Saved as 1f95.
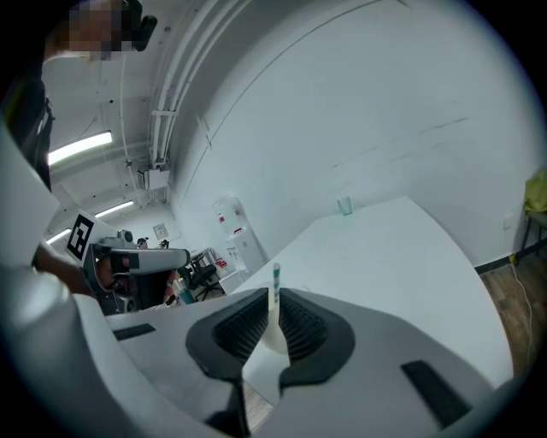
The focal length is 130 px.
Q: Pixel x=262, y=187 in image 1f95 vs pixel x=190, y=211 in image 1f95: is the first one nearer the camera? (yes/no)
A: yes
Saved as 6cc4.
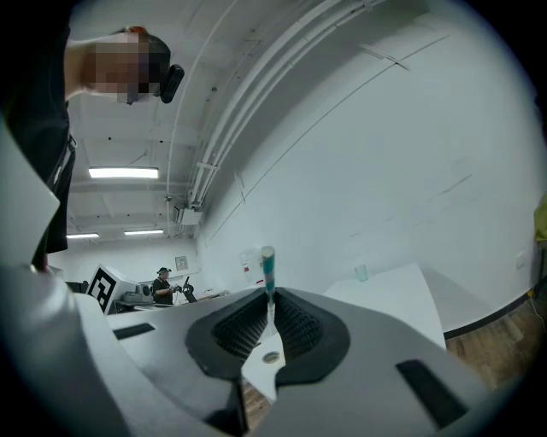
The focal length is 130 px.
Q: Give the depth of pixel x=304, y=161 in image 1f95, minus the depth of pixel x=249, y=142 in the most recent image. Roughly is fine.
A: -884 millimetres
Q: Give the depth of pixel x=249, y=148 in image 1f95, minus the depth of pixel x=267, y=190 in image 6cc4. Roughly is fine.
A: -399 millimetres
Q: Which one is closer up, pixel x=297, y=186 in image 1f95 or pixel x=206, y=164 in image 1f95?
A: pixel x=297, y=186 in image 1f95
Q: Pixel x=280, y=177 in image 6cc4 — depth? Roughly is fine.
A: 1370 millimetres
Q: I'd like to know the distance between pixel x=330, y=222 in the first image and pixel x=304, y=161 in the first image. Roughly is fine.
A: 468 millimetres
